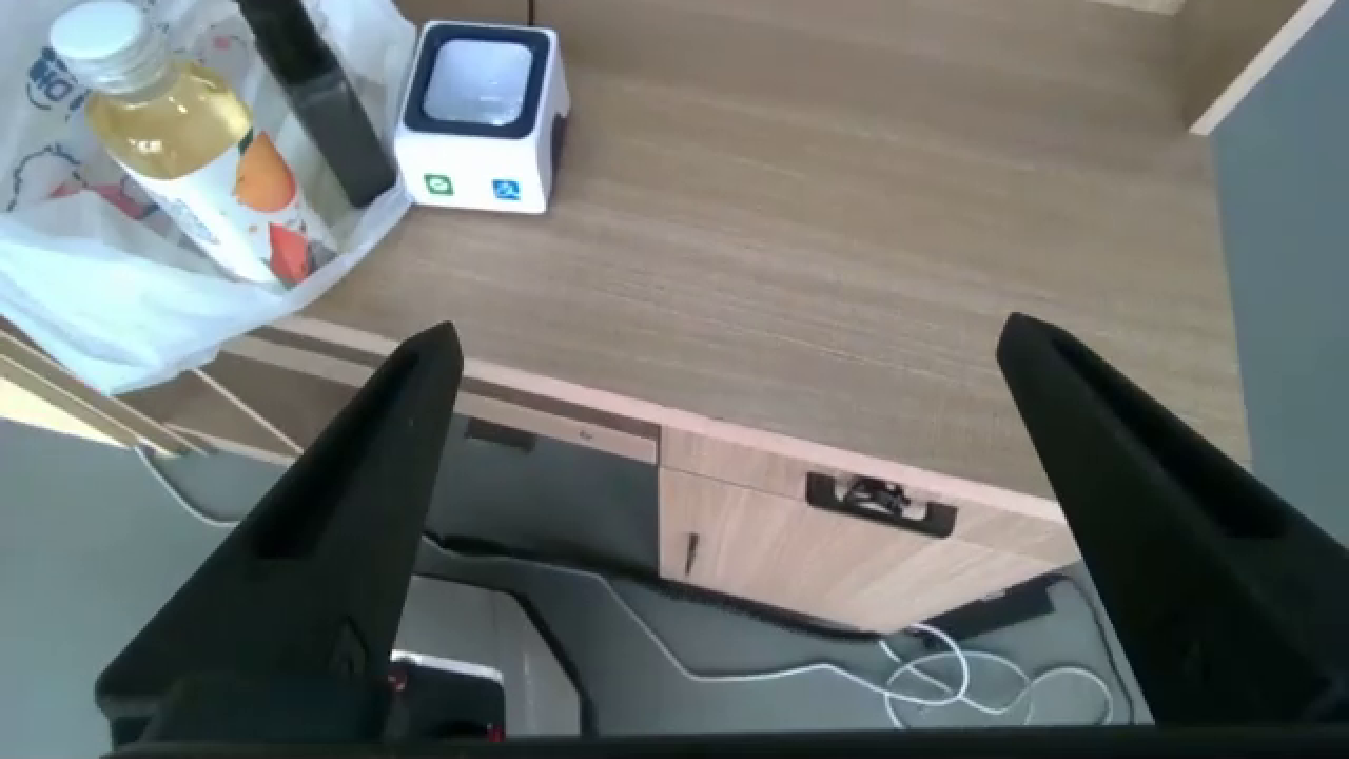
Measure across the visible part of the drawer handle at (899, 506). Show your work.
Actual size: about 10.9 cm
Endpoints: (805, 483), (953, 520)
Size in the image = sqrt((953 - 805)^2 + (520 - 483)^2) = 153 px
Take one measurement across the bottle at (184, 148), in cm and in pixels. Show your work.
Actual size: about 6.2 cm
Endpoints: (144, 187), (237, 99)
Size in the image = sqrt((237 - 144)^2 + (187 - 99)^2) = 128 px
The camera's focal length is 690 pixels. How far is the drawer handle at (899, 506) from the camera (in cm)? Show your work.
Distance = focal length * actual size / size in the image = 690 * 10.9 / 153 = 49.2 cm
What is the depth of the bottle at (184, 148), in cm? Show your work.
Distance = focal length * actual size / size in the image = 690 * 6.2 / 128 = 33.4 cm
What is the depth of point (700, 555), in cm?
81.7
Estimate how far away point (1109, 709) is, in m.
1.057
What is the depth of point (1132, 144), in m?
0.541
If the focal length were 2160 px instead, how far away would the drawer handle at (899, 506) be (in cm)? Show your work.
Distance = focal length * actual size / size in the image = 2160 * 10.9 / 153 = 153.9 cm
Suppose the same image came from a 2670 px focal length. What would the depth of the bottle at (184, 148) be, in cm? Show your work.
Distance = focal length * actual size / size in the image = 2670 * 6.2 / 128 = 129.3 cm
